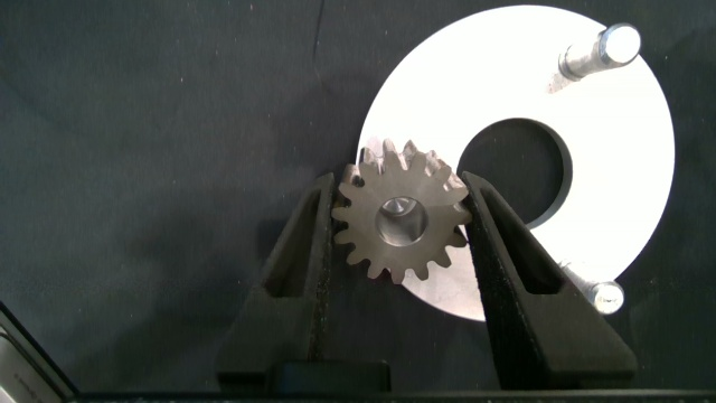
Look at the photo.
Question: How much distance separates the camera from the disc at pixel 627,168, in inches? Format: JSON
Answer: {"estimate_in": 6.1}

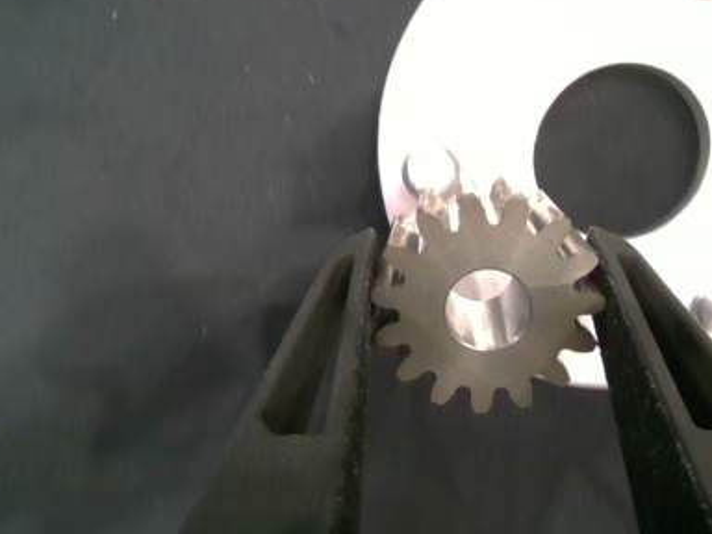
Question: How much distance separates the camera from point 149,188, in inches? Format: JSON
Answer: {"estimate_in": 7.5}

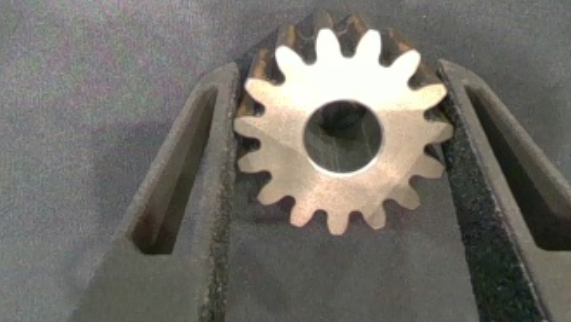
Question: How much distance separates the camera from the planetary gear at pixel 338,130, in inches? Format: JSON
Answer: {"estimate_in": 4.9}

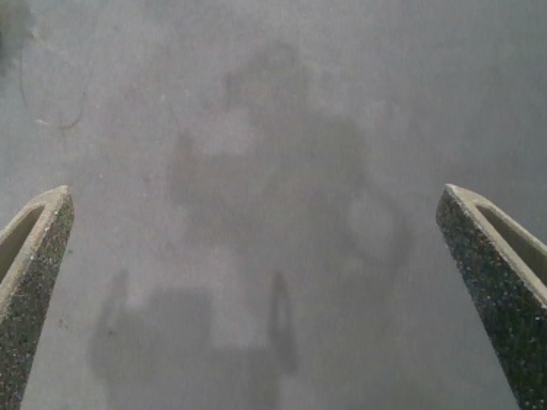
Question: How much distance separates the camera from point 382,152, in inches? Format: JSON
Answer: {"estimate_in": 13.8}

